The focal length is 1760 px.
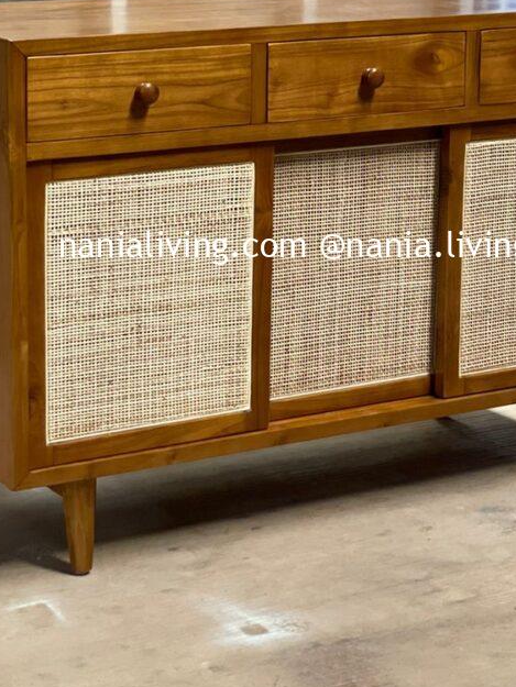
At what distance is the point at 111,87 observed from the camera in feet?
8.79

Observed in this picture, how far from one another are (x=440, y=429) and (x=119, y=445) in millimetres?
1015

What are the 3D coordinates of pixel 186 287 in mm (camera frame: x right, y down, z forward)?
(-117, -92, 2883)

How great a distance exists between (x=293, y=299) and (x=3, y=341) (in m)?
0.53

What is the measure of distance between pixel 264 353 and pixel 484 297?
1.49ft

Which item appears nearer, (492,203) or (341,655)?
(341,655)

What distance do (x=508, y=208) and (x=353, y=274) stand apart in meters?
0.33

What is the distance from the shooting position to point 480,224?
3142mm

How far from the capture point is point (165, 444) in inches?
115

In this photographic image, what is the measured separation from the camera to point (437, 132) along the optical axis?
305 cm

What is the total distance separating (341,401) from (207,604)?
47 centimetres

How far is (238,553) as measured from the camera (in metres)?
3.03

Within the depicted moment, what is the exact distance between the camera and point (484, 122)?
307 cm

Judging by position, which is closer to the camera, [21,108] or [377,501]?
[21,108]

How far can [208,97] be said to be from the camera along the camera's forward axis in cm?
278

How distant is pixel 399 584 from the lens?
2.92m

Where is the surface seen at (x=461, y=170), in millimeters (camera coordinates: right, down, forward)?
(358, -303, 3075)

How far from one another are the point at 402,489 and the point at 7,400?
90cm

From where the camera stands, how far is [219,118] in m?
2.80

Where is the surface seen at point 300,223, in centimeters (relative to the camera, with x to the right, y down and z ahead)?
(7, -20, 298)
